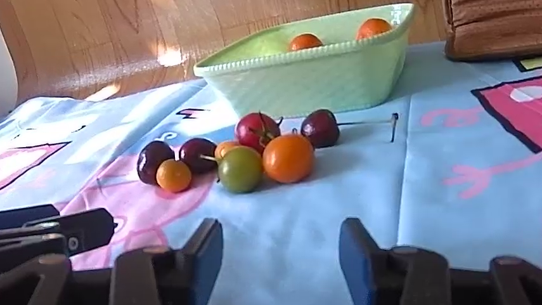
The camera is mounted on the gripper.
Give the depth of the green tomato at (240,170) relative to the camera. ~27.0 centimetres
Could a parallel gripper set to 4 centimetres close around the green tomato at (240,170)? yes
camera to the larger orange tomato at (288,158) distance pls ~26.4 centimetres
